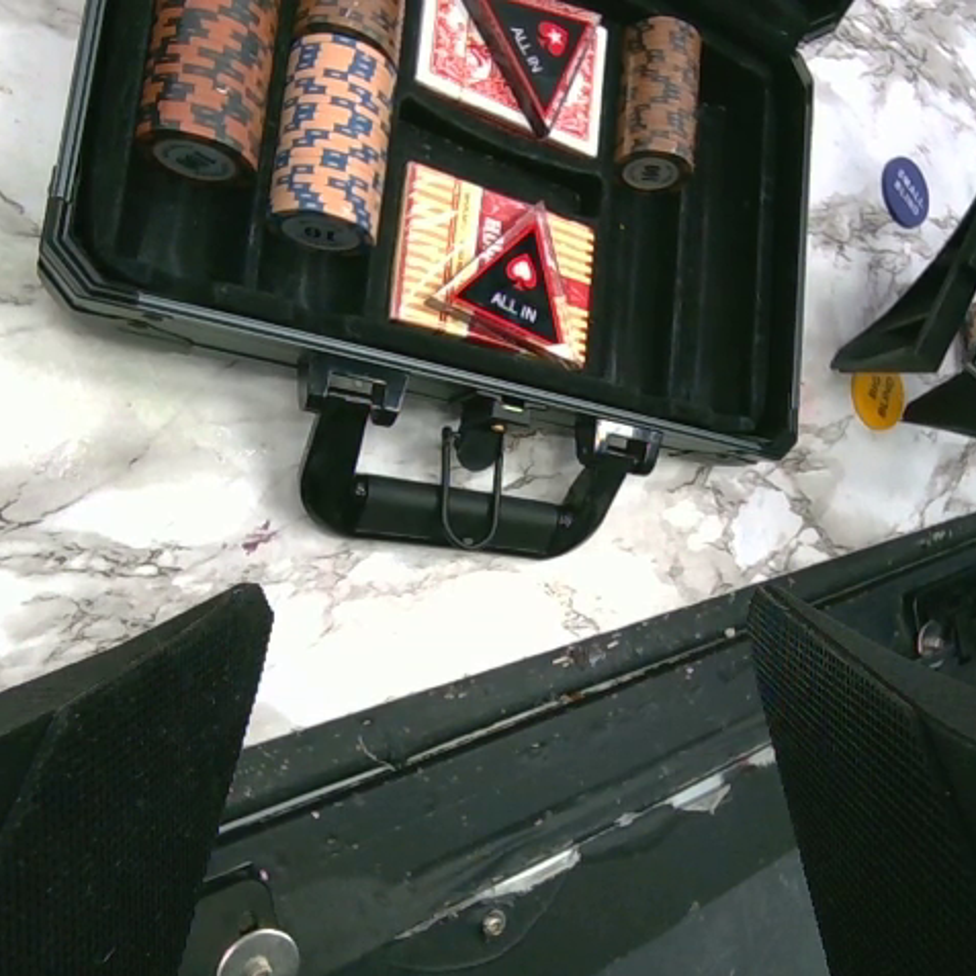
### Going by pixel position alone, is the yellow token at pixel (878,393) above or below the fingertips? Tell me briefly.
In the 2D image, the yellow token at pixel (878,393) is above the fingertips.

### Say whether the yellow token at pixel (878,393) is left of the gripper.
no

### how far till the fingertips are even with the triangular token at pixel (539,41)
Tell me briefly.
11.5 inches or so.

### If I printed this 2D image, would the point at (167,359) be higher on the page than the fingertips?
Yes.

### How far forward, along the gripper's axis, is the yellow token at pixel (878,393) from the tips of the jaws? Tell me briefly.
Looks like 11.7 inches.

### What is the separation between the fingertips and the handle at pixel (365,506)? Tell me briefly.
Approximately 6.7 inches.

